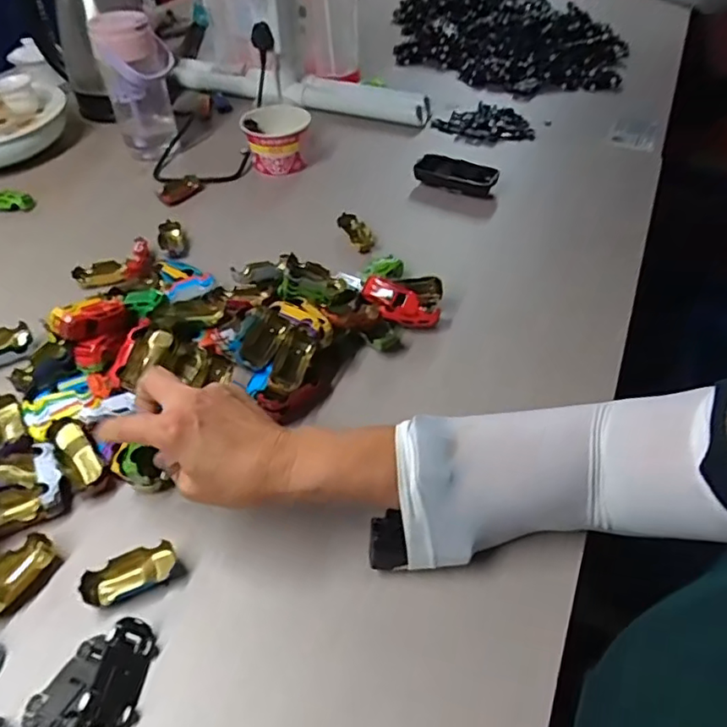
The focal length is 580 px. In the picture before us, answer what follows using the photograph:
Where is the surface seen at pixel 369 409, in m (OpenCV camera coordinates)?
(0.006, 0.044, 0.559)

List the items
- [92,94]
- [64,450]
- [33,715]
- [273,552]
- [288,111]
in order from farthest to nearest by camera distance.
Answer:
[92,94]
[288,111]
[64,450]
[273,552]
[33,715]

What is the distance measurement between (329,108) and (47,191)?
1.397 feet

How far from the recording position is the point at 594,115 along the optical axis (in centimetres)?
87.4

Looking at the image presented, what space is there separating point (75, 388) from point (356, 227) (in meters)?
0.363

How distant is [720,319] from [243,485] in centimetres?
115.4

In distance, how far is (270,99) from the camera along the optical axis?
93.6cm

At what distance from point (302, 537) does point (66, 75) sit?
92.5 cm

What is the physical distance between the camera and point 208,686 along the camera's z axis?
1.241ft

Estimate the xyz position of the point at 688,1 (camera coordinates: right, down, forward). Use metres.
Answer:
(0.467, -0.521, 0.840)

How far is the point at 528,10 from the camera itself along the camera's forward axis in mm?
815

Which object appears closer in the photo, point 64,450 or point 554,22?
point 64,450

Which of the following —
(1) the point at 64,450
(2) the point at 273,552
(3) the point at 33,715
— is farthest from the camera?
(1) the point at 64,450

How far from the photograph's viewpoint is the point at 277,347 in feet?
1.797

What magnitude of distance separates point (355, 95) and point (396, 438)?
0.662m

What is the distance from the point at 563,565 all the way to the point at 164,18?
1.251 meters

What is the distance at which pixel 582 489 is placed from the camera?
39.4 centimetres

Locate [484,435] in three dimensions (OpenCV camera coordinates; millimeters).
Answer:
(83, 49, 398)

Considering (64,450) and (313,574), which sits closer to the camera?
(313,574)

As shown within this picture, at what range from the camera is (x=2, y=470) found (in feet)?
1.598

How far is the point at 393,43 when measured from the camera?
1.015 m

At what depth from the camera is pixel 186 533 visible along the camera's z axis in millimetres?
443
